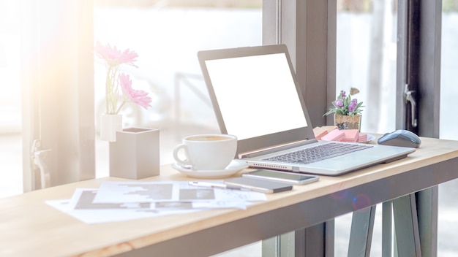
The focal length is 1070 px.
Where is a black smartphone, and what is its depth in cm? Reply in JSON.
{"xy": [282, 177], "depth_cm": 189.4}
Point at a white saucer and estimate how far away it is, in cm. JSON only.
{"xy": [213, 173], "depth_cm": 189.6}
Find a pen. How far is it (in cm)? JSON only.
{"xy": [226, 186], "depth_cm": 182.4}
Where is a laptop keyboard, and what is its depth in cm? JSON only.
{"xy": [317, 152], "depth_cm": 209.5}
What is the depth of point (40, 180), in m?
2.029
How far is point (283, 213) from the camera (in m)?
1.790
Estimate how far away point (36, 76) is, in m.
2.000
